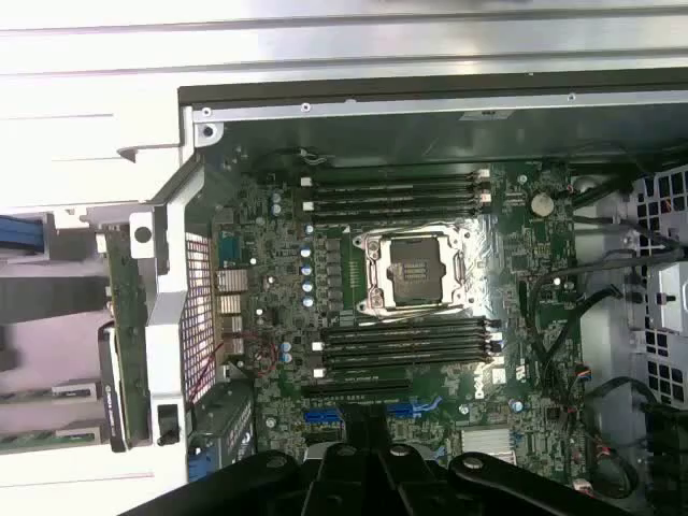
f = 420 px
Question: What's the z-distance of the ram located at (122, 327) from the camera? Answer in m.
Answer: Estimated at 0.300 m.

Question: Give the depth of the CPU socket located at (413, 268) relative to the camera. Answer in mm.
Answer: That's 359 mm.

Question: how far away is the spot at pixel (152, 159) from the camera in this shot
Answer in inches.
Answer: 8.4 in.

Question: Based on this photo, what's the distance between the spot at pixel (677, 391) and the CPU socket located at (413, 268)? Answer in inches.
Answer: 9.2 in or so.

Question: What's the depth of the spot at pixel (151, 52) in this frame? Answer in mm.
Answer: Approximately 380 mm.

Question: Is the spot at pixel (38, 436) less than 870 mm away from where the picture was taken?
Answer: yes

